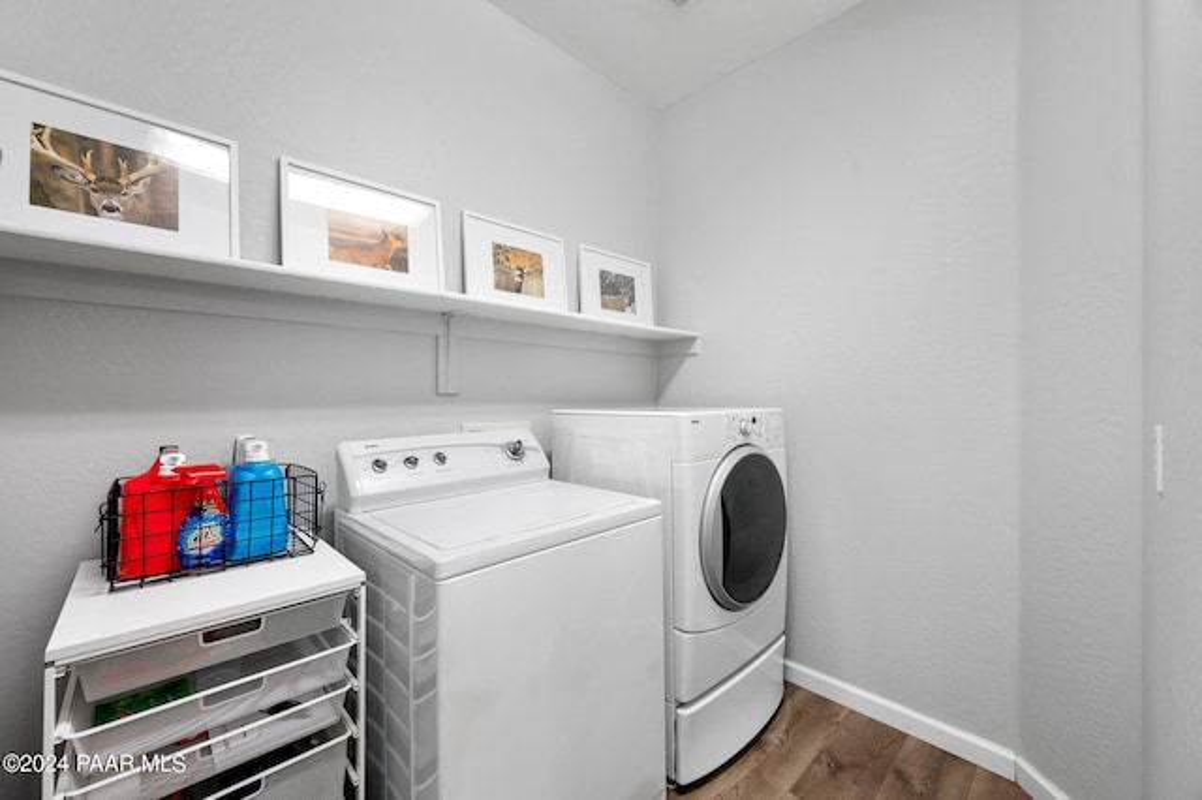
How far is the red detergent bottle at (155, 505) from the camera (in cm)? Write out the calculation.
Edges: (162, 445), (155, 576)
Real size ≈ 26.5 cm
Size in the image = √((162 - 155)² + (576 - 445)²) = 131 px
Focal length ≈ 470 px
Depth = focal length · real size / size in the image = 470 · 26.5 / 131 = 95.1 cm
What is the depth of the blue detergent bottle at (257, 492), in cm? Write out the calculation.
Edges: (258, 438), (255, 560)
Real size ≈ 27.7 cm
Size in the image = √((258 - 255)² + (560 - 438)²) = 122 px
Depth = focal length · real size / size in the image = 470 · 27.7 / 122 = 106.7 cm
